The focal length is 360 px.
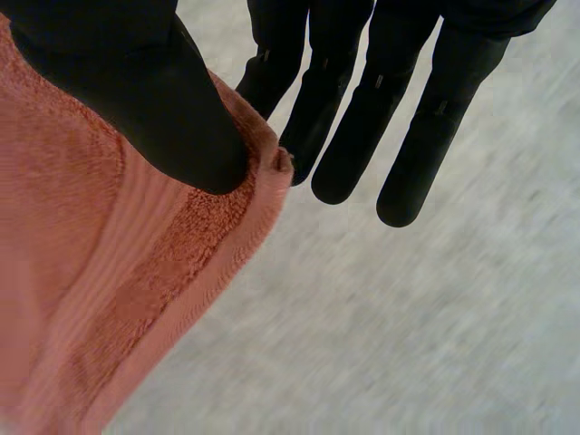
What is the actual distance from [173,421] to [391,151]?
54.5 cm

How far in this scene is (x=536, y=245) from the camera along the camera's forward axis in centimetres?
61.0

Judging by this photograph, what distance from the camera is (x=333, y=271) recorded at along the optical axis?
1.883 ft

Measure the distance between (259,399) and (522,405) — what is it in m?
0.43

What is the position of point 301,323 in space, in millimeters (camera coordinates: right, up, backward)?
(23, -171, -558)

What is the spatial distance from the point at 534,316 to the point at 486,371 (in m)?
0.12

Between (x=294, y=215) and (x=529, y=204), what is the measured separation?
0.42 m

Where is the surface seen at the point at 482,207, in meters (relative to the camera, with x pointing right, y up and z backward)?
(0.337, 0.011, -0.611)

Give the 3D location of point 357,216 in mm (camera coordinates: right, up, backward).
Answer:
(116, -3, -589)

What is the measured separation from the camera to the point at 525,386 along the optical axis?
579 mm

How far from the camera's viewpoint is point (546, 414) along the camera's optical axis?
57.6 centimetres

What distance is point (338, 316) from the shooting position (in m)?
0.57

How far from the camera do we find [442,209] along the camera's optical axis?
0.60 m

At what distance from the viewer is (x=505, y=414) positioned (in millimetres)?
570

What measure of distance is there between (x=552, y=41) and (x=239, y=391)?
0.83 metres

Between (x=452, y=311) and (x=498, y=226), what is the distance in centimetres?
16.9

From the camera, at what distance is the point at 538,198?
62.1cm

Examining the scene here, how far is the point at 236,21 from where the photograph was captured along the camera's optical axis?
24.24 inches
